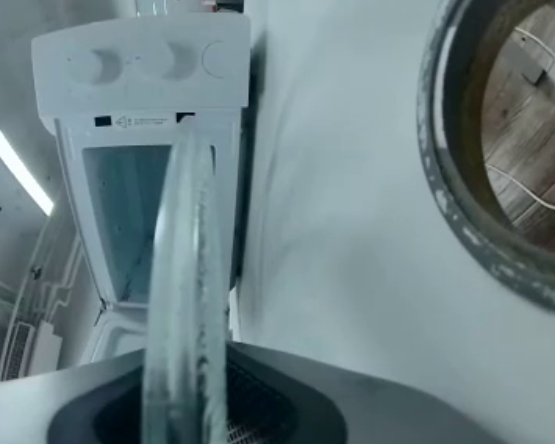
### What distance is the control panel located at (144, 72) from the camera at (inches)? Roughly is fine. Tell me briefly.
It's roughly 7 inches from the lens.

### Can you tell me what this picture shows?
A robot's-eye view of a white appliance with its compartment open, a translucent strip in front of it, and a pale surface with a dark-rimmed round opening to the right.

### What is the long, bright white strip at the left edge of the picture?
A light

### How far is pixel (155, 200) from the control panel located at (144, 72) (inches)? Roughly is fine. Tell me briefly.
Roughly 16 inches.

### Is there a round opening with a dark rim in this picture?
Yes, there is.

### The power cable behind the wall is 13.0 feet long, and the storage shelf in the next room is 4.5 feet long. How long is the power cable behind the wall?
The power cable behind the wall is 13.0 feet long.

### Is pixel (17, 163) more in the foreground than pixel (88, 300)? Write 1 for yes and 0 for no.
1

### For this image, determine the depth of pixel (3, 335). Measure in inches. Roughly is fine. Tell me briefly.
Depth: 56 inches.

